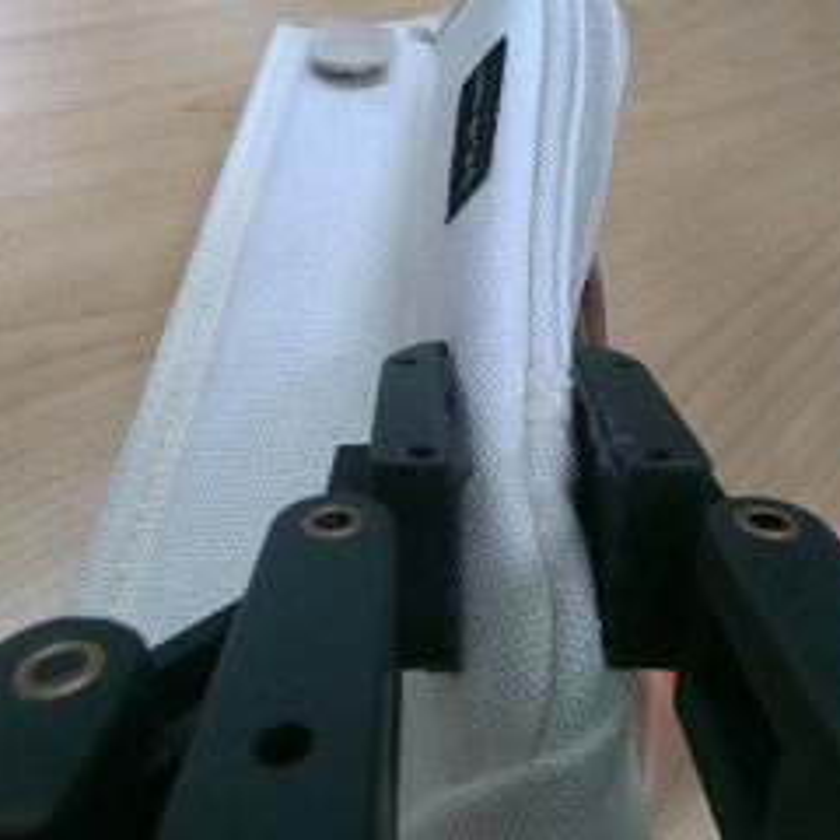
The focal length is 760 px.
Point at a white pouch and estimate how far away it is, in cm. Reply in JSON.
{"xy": [341, 211], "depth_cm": 21.3}
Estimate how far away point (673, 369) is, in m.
0.242
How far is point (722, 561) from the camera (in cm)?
7.1
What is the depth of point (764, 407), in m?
0.245
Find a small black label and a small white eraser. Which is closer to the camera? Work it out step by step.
Small black label: pixel (477, 124), depth ≈ 14.7 cm
Small white eraser: pixel (351, 47), depth ≈ 24.6 cm
Depths: 14.7 < 24.6
Answer: small black label
